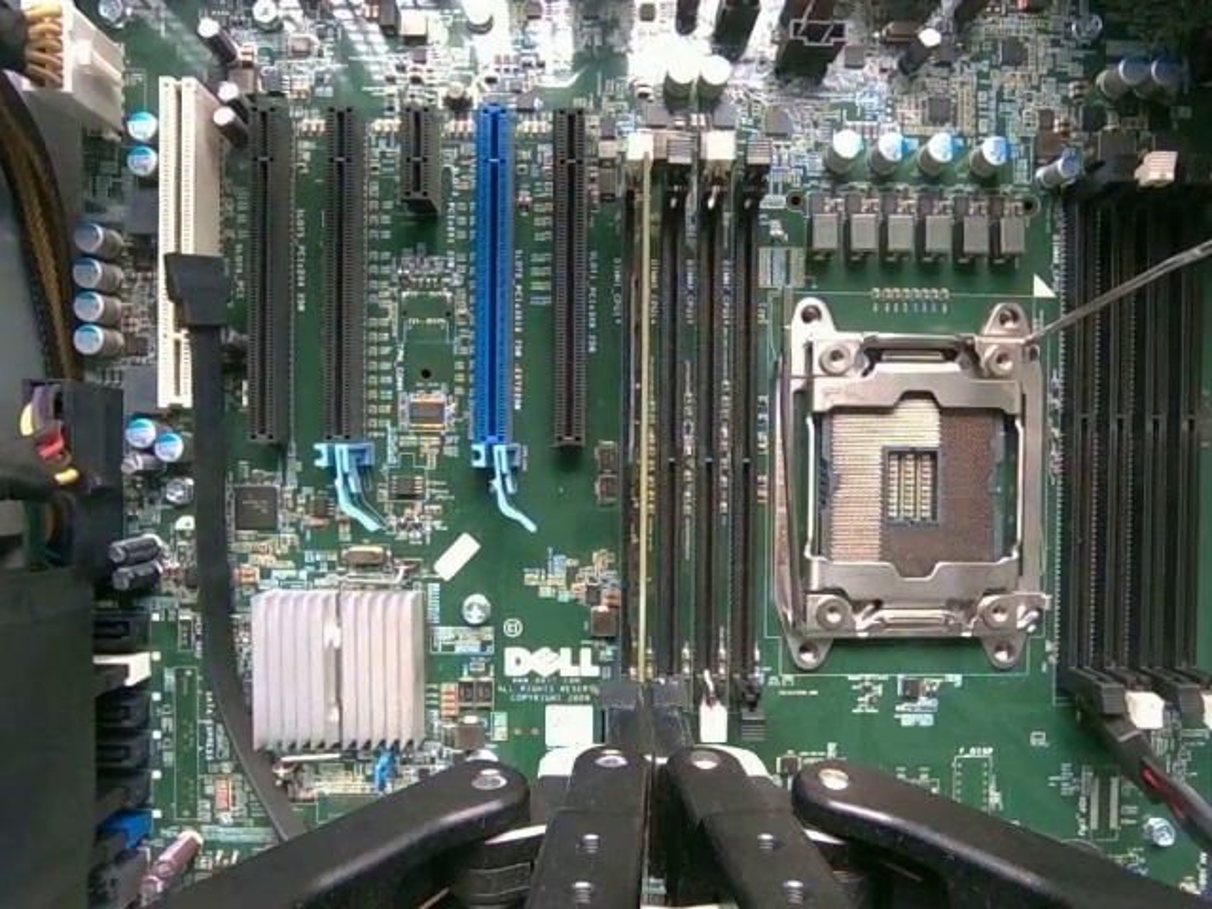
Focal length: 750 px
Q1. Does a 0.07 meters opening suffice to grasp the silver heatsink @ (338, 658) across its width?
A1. yes

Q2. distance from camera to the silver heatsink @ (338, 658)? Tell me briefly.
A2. Close to 0.203 meters.

